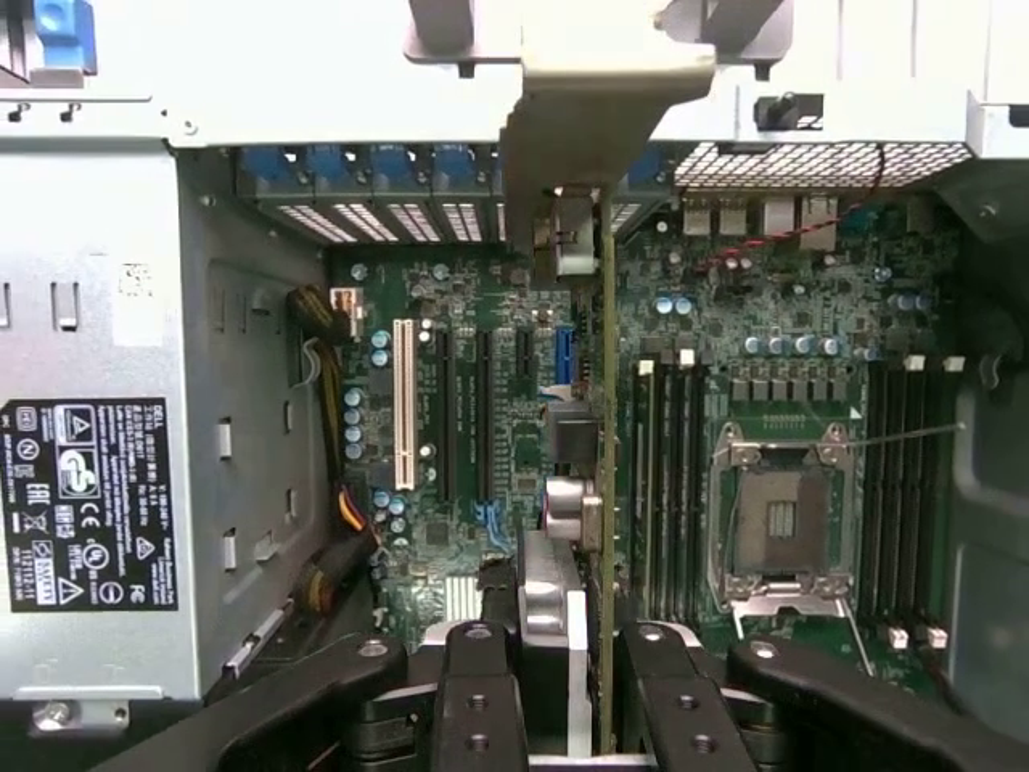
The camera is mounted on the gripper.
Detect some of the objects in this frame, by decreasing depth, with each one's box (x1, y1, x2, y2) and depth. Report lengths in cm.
1. black memory slot: [662, 367, 688, 622]; 33.5 cm
2. black memory slot: [859, 362, 886, 619]; 33.4 cm
3. black memory slot: [651, 365, 674, 619]; 33.2 cm
4. green motherboard: [331, 199, 961, 690]; 33.2 cm
5. black memory slot: [680, 365, 707, 626]; 33.2 cm
6. black memory slot: [897, 372, 933, 621]; 33.1 cm
7. black memory slot: [878, 368, 908, 619]; 32.9 cm
8. black memory slot: [474, 331, 495, 502]; 32.5 cm
9. black memory slot: [436, 330, 458, 502]; 32.4 cm
10. blue plastic latch: [627, 148, 662, 185]; 20.9 cm
11. blue plastic latch: [307, 145, 349, 183]; 20.5 cm
12. blue plastic latch: [370, 145, 413, 183]; 20.5 cm
13. blue plastic latch: [241, 146, 291, 182]; 20.5 cm
14. blue plastic latch: [434, 145, 474, 182]; 20.3 cm
15. blue plastic latch: [34, 0, 98, 74]; 17.9 cm

